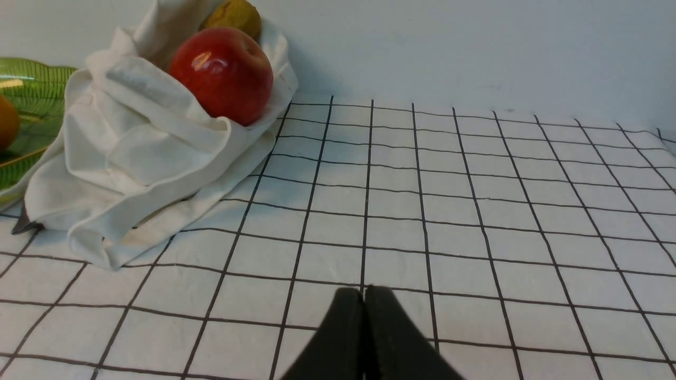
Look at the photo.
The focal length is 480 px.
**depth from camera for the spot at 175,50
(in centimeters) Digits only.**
44.5

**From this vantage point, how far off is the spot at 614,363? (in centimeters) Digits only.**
31.3

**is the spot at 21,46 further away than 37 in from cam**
no

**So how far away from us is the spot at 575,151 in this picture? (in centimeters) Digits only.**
54.0

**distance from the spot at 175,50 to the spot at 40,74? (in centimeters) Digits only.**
17.1

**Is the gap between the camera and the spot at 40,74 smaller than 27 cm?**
no

